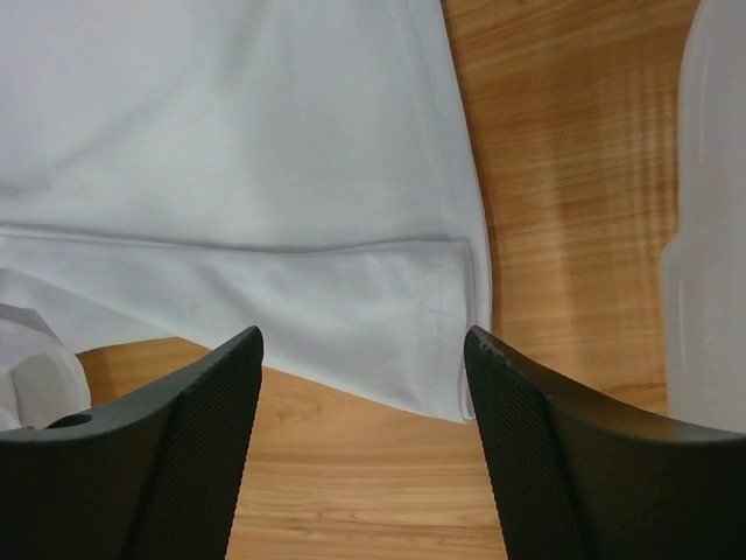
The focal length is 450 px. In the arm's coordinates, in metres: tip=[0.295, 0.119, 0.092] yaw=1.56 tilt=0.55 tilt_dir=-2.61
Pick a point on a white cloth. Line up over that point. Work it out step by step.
White cloth: at (224, 166)
Going straight down, the gripper lands at: (413, 261)
Gap right in the image ≈ -0.097 m
Gap up in the image ≈ 0.041 m
Image right, in the arm's axes = (cos(yaw), sin(yaw)) = (cos(1.56), sin(1.56)) = (0.011, 1.000)
Image up, in the arm's axes = (-sin(yaw), cos(yaw)) = (-1.000, 0.011)
Move = gap right × image right + gap up × image up = -0.097 × (0.011, 1.000) + 0.041 × (-1.000, 0.011) = (-0.042, -0.097) m
New position = tip + move = (0.295, 0.119) + (-0.042, -0.097) = (0.253, 0.022) m
Distance to move = √((-0.042)² + (-0.097)²) = 0.106 m
Lined up to begin with (within 0.02 m)? 0.106 ≥ 0.02, so no
